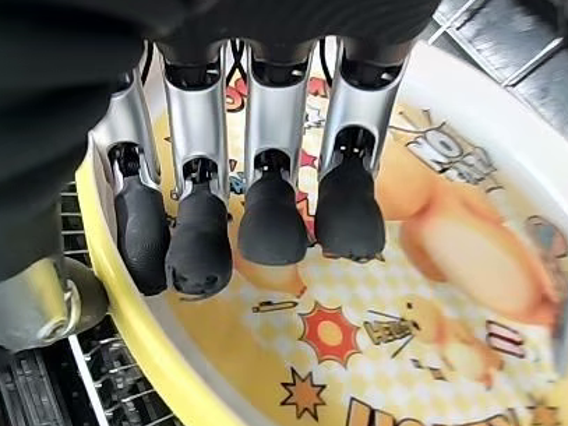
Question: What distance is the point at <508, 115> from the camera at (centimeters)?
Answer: 23.1 cm

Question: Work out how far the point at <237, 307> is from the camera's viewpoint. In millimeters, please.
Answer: 137 mm

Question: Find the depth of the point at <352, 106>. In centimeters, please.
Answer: 12.3 cm

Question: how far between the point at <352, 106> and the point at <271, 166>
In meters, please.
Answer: 0.028 m

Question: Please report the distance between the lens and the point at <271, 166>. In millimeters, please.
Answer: 130 mm

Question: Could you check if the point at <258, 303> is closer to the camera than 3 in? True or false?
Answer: false

